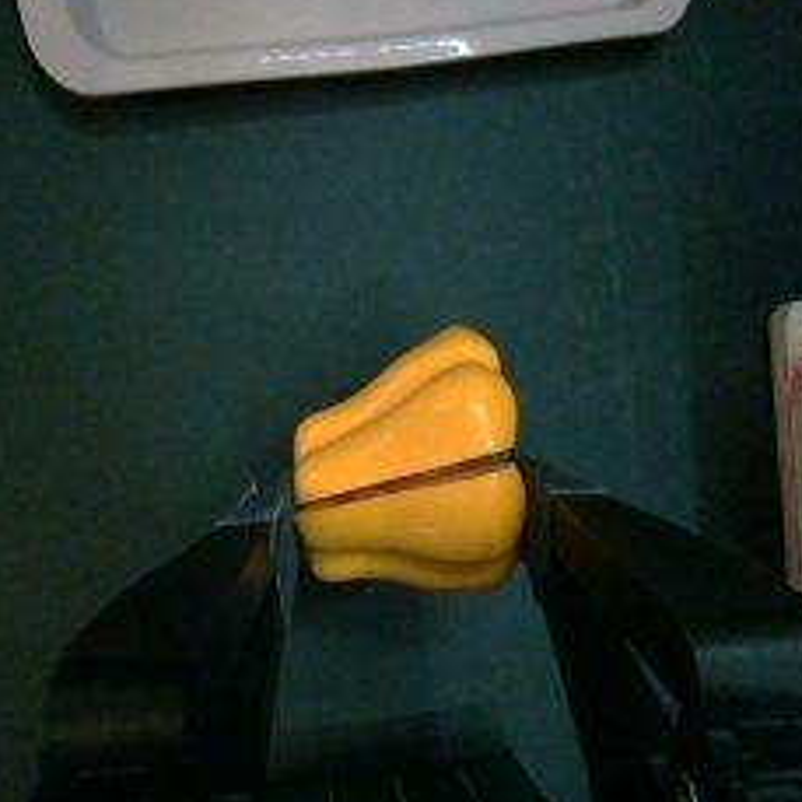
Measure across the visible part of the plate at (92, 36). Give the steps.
Physical span ≈ 18.6 cm
Edges: (29, 36), (625, 36)
Span in the image = 625 − 29 = 596 px
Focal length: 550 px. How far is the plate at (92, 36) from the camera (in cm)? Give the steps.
Distance = focal length × physical span ÷ span in the image = 550 × 18.6 ÷ 596 = 17.2 cm
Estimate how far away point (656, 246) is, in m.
0.20
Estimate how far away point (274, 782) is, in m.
0.16
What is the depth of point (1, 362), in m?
0.15
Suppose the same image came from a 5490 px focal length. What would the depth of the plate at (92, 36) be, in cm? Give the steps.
Distance = focal length × physical span ÷ span in the image = 5490 × 18.6 ÷ 596 = 171.3 cm
